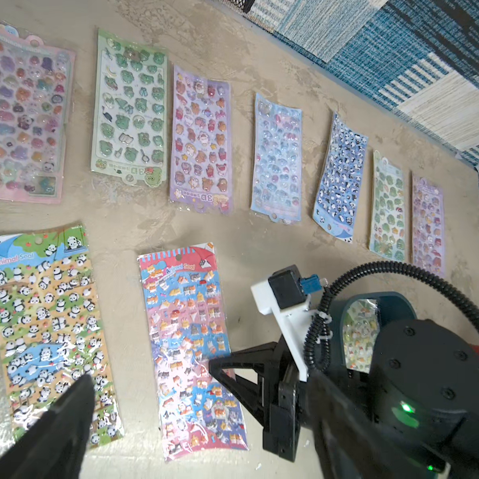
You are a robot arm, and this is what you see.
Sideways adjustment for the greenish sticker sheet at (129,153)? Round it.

10 cm left

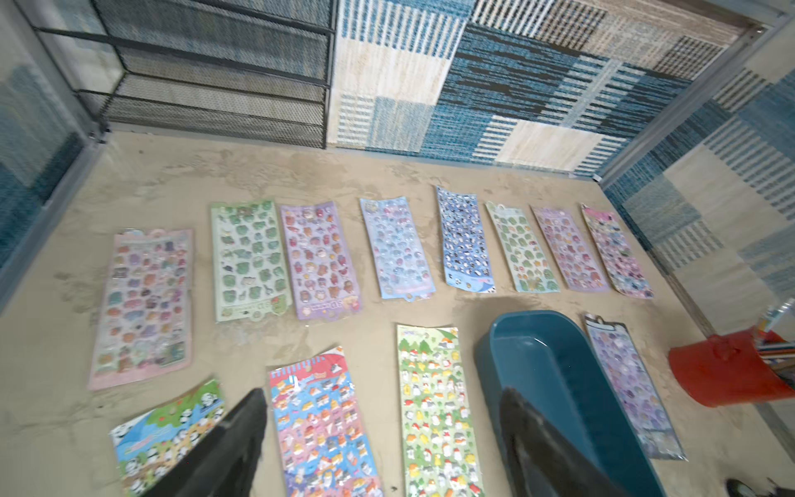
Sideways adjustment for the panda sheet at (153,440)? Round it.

24 cm left

